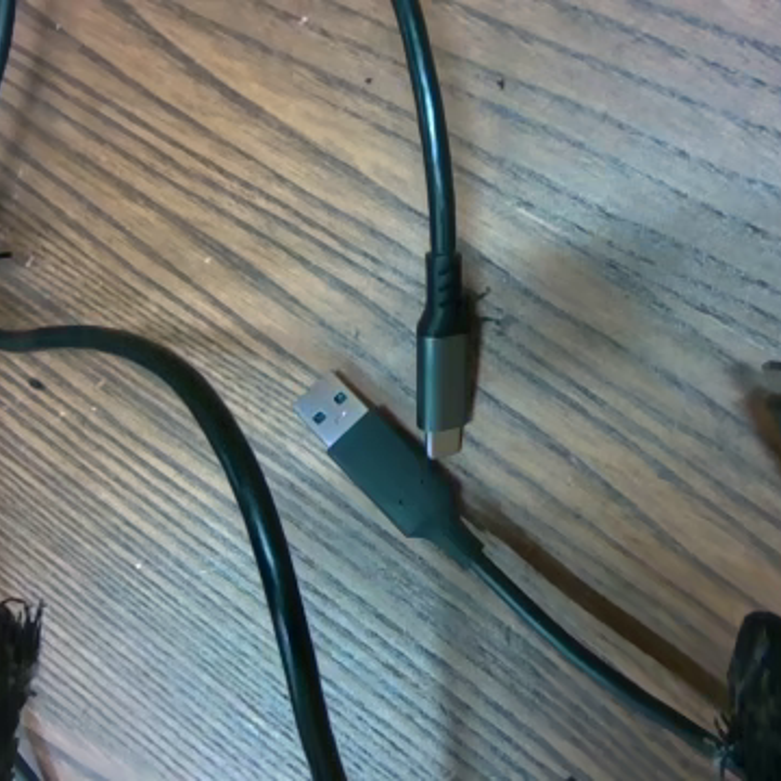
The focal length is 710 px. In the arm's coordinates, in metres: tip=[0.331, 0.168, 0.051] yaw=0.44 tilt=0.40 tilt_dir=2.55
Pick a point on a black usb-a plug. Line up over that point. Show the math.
Black usb-a plug: pixel (376, 452)
Spot straight below the gripper: (446, 534)
Gap right in the image ≈ -0.015 m
Gap up in the image ≈ 0.016 m
Image right, in the arm's axes = (cos(yaw), sin(yaw)) = (cos(0.44), sin(0.44)) = (0.905, 0.426)
Image up, in the arm's axes = (-sin(yaw), cos(yaw)) = (-0.426, 0.905)
Move = gap right × image right + gap up × image up = -0.015 × (0.905, 0.426) + 0.016 × (-0.426, 0.905) = (-0.020, 0.008) m
Goal = tip + move = (0.331, 0.168) + (-0.020, 0.008) = (0.311, 0.176) m
Distance to move = √((-0.020)² + 0.008²) = 0.022 m
Lined up to begin with (within 0.02 m)? 0.022 ≥ 0.02, so no
